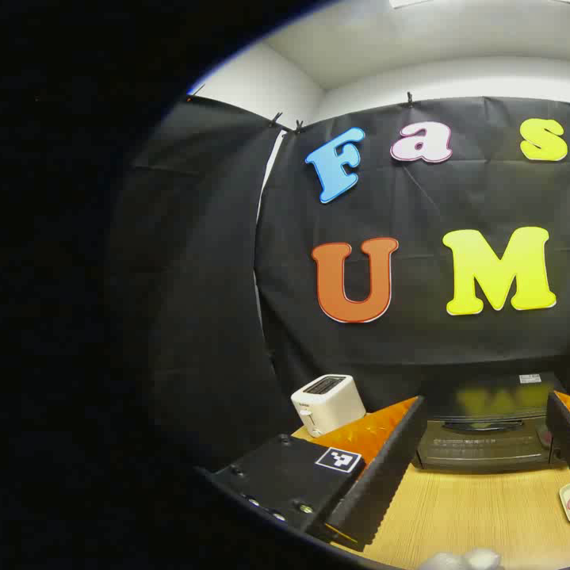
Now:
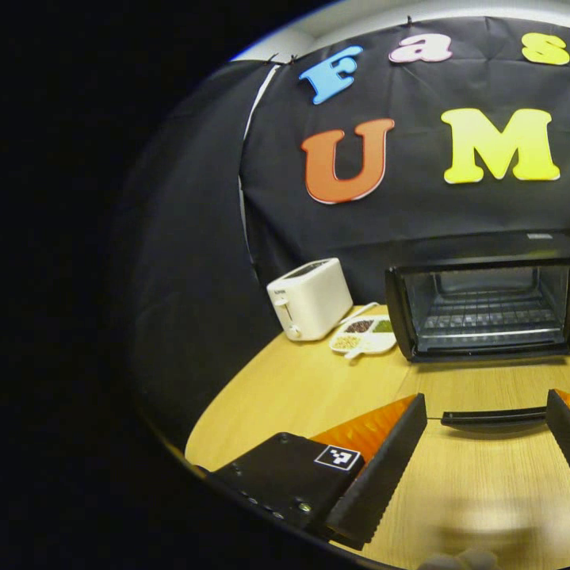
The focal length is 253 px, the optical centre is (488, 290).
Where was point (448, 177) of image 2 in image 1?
[450, 310]
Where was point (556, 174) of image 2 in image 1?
[552, 301]
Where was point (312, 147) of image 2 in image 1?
[322, 258]
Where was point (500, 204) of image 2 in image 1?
[499, 334]
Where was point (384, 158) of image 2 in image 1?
[389, 283]
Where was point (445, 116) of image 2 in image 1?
[446, 238]
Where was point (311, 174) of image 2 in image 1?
[323, 288]
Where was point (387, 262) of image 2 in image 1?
[396, 382]
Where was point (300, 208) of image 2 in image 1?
[314, 321]
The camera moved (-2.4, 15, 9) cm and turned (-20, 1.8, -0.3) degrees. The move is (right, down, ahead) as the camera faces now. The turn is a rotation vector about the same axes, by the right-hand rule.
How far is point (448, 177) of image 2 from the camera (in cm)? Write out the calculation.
Match in image 1: (450, 310)
Lens distortion: too large to triangulate
Depth by eye: about 63.3 cm
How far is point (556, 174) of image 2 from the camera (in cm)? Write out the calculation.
Match in image 1: (552, 301)
Lens distortion: too large to triangulate
Depth by eye: about 65.0 cm
